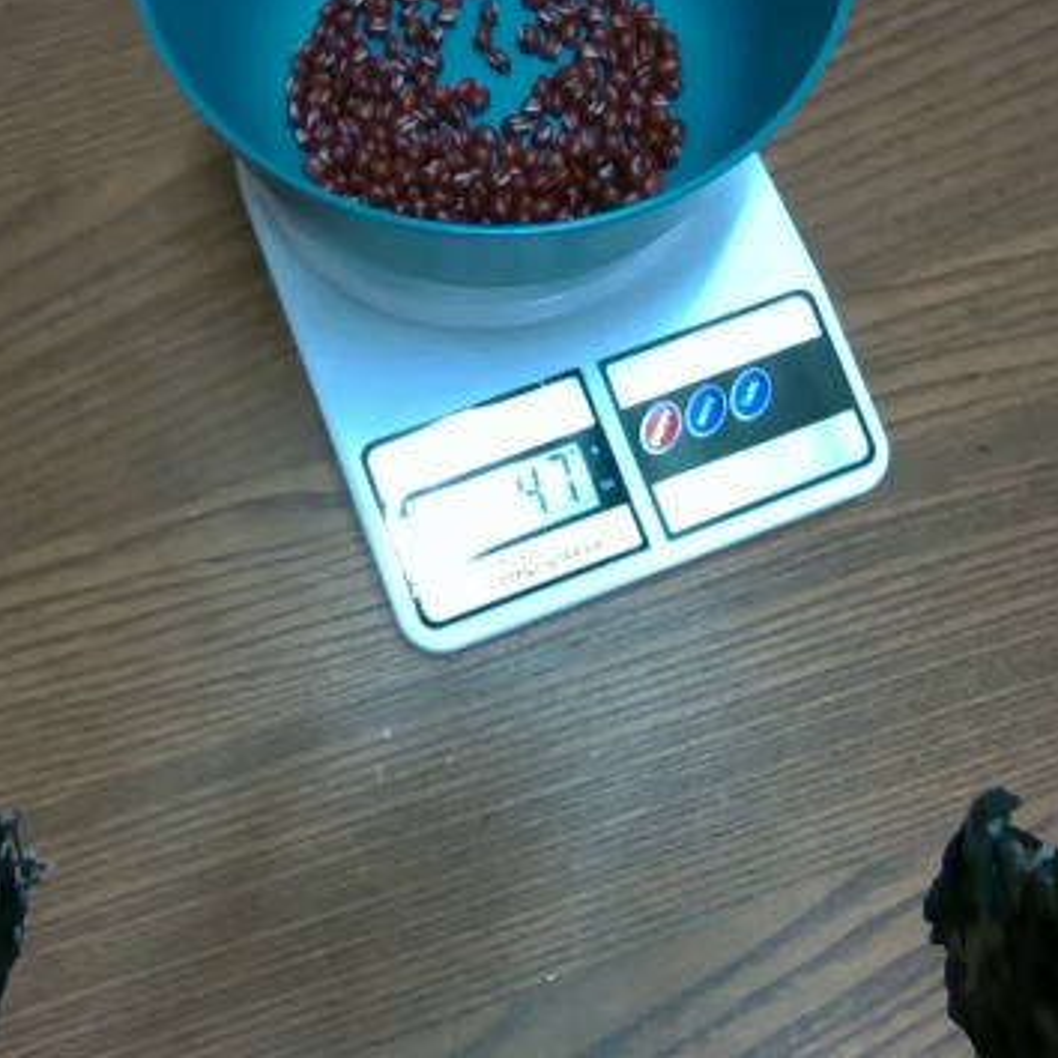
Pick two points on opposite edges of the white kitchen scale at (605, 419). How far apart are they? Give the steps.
True size: about 14.9 cm
Opposite edges: (328, 418), (798, 242)
Size in pixels = sqrt((798 - 328)^2 + (418 - 242)^2) = 502 px
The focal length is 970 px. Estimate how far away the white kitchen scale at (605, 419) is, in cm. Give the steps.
Distance from the camera = focal length * true size / size in pixels = 970 * 14.9 / 502 = 28.8 cm
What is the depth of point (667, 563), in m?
0.28
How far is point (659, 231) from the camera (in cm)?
23.4
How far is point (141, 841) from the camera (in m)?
0.27
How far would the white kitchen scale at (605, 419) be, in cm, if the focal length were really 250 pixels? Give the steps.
Distance from the camera = focal length * true size / size in pixels = 250 * 14.9 / 502 = 7.4 cm
